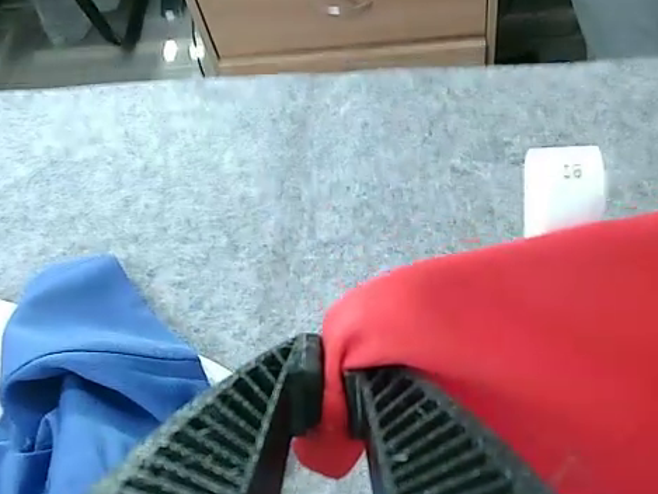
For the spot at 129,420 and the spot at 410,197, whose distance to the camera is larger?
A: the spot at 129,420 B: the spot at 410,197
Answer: B
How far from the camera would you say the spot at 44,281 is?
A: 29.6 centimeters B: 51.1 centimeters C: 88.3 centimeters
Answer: A
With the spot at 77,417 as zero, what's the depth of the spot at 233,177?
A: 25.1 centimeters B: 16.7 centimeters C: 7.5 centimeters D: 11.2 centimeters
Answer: D
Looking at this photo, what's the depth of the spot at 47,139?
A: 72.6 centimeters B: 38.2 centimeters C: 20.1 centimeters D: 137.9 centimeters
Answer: B
